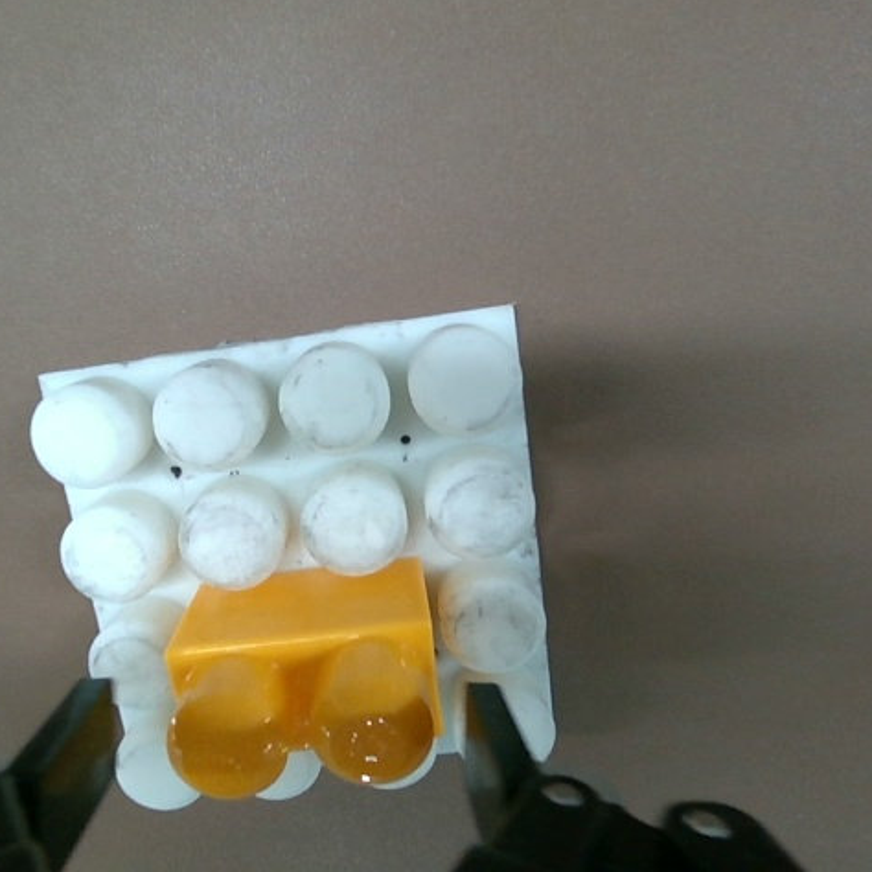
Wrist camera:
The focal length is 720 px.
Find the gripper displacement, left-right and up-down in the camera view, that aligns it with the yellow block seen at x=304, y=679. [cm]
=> 0.4 to the right and 0.9 up
